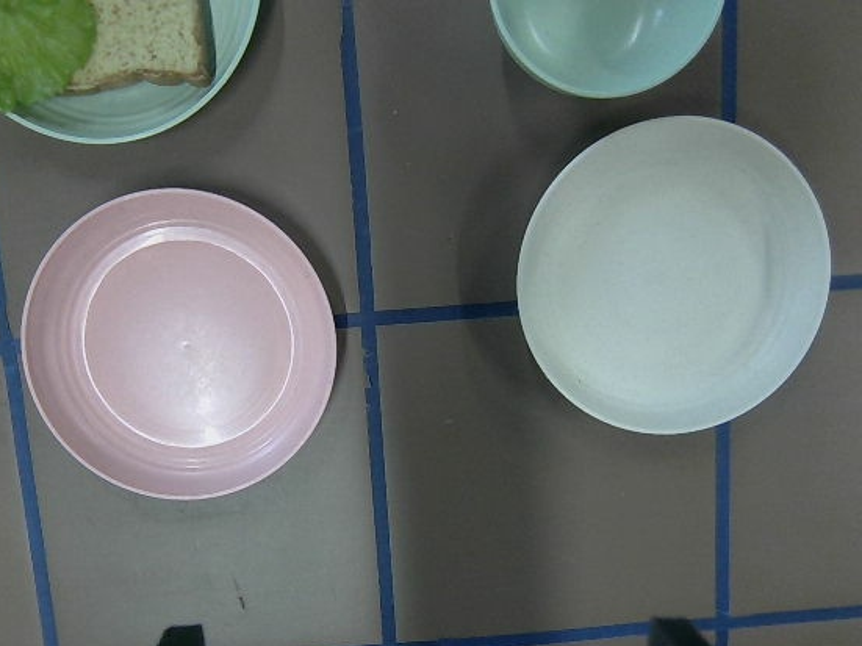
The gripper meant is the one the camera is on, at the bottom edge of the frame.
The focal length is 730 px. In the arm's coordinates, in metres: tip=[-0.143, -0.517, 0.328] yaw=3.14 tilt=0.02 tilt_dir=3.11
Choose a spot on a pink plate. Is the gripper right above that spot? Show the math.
Pink plate: at (179, 340)
Spot straight below the gripper: (376, 405)
Error right in the image ≈ -0.133 m
Error up in the image ≈ 0.049 m
Image right, in the arm's axes = (cos(yaw), sin(yaw)) = (cos(3.14), sin(3.14)) = (-1.000, 0.002)
Image up, in the arm's axes = (-sin(yaw), cos(yaw)) = (-0.002, -1.000)
Move = error right × image right + error up × image up = -0.133 × (-1.000, 0.002) + 0.049 × (-0.002, -1.000) = (0.133, -0.049) m
Target = tip + move = (-0.143, -0.517) + (0.133, -0.049) = (-0.010, -0.566) m
Distance to move = √(0.133² + (-0.049)²) = 0.142 m
Lined up (within 0.02 m)? 0.142 ≥ 0.02, so no
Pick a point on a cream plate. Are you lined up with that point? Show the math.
Cream plate: at (675, 272)
Spot straight below the gripper: (376, 405)
Error right in the image ≈ 0.200 m
Error up in the image ≈ 0.086 m
Image right, in the arm's axes = (cos(yaw), sin(yaw)) = (cos(3.14), sin(3.14)) = (-1.000, 0.002)
Image up, in the arm's axes = (-sin(yaw), cos(yaw)) = (-0.002, -1.000)
Move = error right × image right + error up × image up = 0.200 × (-1.000, 0.002) + 0.086 × (-0.002, -1.000) = (-0.200, -0.086) m
Target = tip + move = (-0.143, -0.517) + (-0.200, -0.086) = (-0.343, -0.603) m
Distance to move = √((-0.200)² + (-0.086)²) = 0.218 m
Lined up (within 0.02 m)? 0.218 ≥ 0.02, so no
